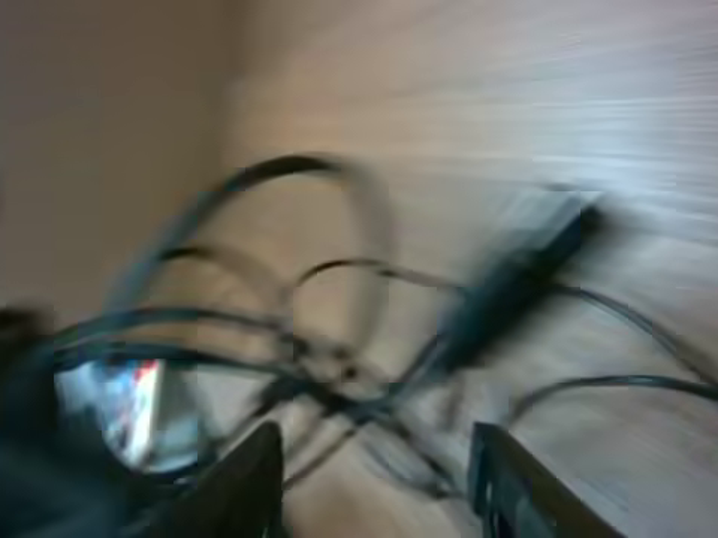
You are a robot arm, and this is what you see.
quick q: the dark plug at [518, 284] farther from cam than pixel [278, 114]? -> no
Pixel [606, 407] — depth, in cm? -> 19cm
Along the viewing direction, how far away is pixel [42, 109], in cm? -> 75cm
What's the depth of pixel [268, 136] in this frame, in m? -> 0.57m
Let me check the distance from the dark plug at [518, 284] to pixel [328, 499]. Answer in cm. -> 26cm
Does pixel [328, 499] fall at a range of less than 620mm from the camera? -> yes
